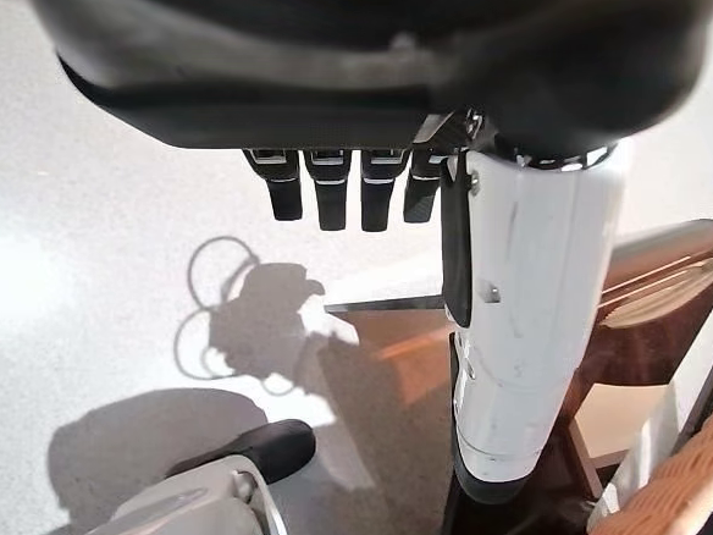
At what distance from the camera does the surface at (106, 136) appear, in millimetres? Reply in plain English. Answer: Roughly 555 mm.
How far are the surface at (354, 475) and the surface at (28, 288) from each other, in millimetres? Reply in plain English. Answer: The distance is about 469 mm.
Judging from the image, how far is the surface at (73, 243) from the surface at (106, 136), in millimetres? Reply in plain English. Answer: My estimate is 162 mm.
